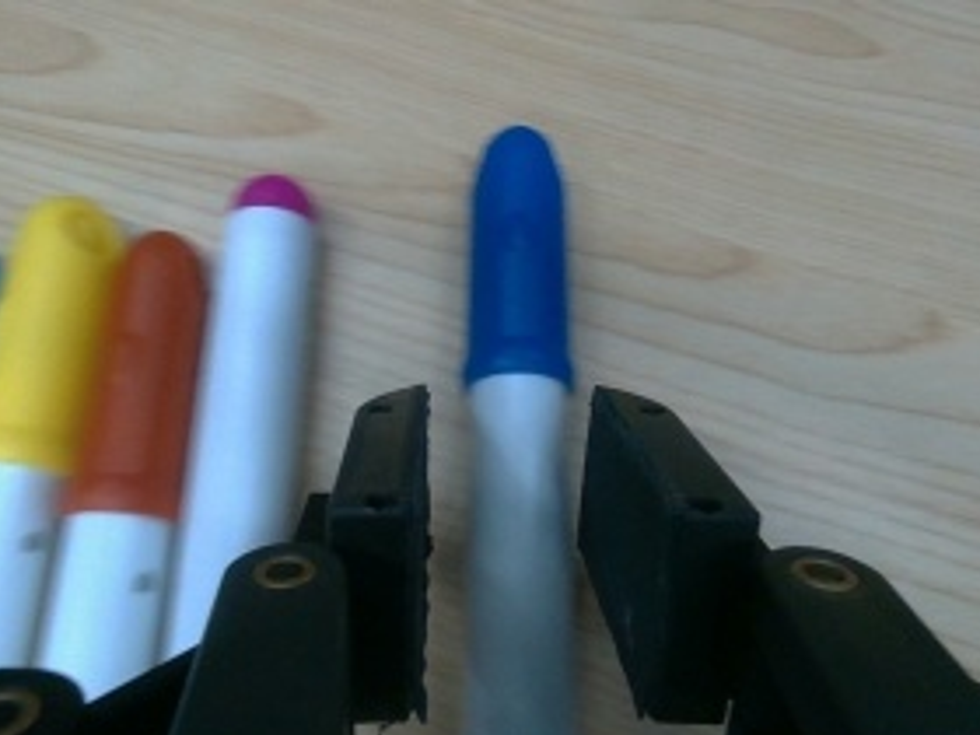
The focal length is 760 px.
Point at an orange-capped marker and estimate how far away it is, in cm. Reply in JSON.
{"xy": [120, 498], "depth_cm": 10.4}
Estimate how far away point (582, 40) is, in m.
0.152
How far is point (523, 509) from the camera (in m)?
0.096
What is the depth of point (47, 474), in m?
0.108
